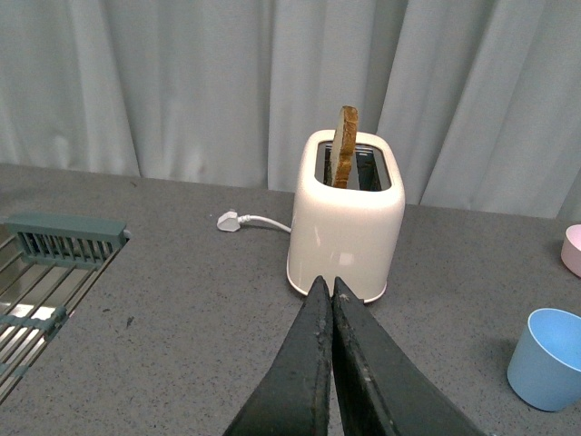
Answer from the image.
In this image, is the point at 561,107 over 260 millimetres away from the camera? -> Yep.
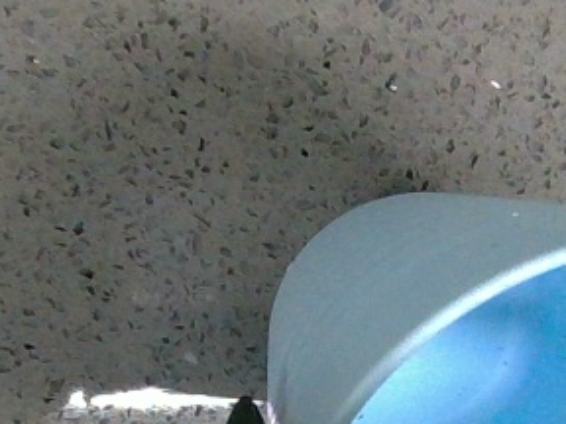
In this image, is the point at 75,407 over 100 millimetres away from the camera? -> Yep.
